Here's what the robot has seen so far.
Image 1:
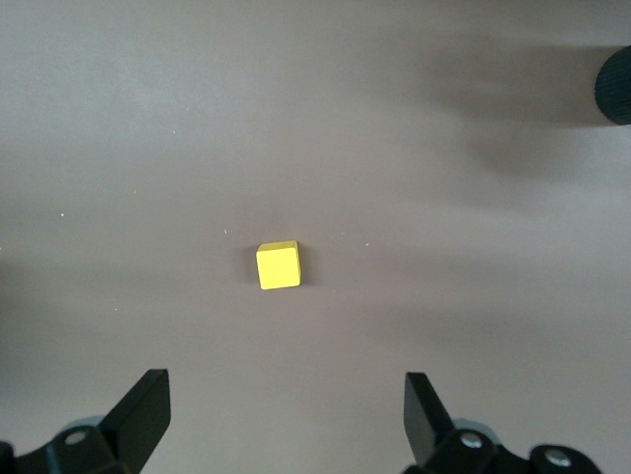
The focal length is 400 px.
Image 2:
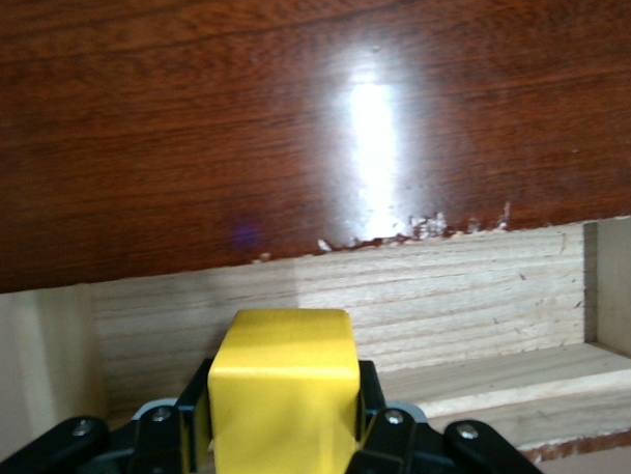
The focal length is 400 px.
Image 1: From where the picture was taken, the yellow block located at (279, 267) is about 50.1 cm away.
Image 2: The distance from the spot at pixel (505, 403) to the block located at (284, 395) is 13.7 cm.
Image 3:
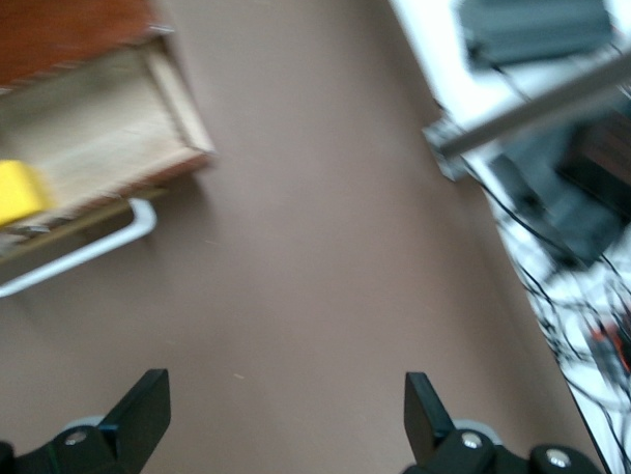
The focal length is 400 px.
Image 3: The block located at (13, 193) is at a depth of 35.4 cm.
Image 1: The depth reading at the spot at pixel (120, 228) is 54.3 cm.
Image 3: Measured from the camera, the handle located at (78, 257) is 50.7 cm away.
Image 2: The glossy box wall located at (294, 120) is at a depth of 13.7 cm.
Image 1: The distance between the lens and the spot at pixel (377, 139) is 51.4 cm.
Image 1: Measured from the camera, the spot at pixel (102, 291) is 56.3 cm away.
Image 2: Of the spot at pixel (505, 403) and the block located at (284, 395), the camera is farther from the spot at pixel (505, 403).
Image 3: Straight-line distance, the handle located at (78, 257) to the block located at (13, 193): 16.9 cm.
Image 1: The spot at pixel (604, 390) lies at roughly 58.5 cm from the camera.
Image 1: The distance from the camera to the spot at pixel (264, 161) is 52.2 cm.
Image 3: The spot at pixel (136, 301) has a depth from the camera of 53.2 cm.
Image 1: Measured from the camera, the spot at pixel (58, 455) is 10.1 cm away.
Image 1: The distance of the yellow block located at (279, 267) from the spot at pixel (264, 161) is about 13.9 cm.
